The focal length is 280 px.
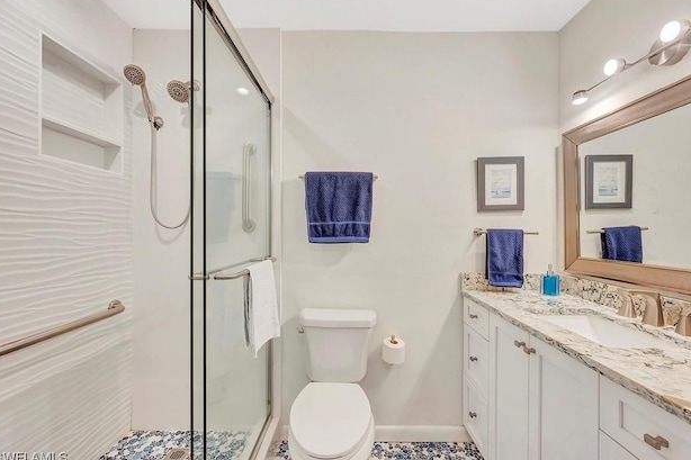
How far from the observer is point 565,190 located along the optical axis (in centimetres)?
160

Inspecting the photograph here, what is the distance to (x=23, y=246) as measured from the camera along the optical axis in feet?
3.82

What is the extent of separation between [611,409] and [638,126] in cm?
122

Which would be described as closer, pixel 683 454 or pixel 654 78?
pixel 683 454

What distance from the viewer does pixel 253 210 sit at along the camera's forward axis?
1.37 metres

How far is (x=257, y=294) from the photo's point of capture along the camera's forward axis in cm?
124

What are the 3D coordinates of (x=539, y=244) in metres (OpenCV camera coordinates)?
(1.18, 0.09, 1.66)

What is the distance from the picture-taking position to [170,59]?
1.69 meters

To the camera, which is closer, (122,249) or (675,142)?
(675,142)

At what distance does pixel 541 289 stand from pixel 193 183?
182cm

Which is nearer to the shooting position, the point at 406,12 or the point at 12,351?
the point at 12,351

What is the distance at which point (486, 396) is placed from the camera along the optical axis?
1373 mm

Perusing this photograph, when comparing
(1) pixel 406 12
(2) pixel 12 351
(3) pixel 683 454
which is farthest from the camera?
(1) pixel 406 12

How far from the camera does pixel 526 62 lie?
1.66 m

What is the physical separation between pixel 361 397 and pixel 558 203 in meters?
1.58

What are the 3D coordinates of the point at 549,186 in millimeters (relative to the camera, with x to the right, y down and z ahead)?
(1237, -264, 1659)

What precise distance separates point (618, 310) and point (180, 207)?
2297 mm

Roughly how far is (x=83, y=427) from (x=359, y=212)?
1.76m

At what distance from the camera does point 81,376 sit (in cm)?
140

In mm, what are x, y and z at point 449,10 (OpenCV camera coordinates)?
(567, -1186, 1503)

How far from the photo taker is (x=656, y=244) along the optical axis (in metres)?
1.15

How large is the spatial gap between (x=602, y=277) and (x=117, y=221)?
2.61 meters

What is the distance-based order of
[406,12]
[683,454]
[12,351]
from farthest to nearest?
[406,12], [12,351], [683,454]
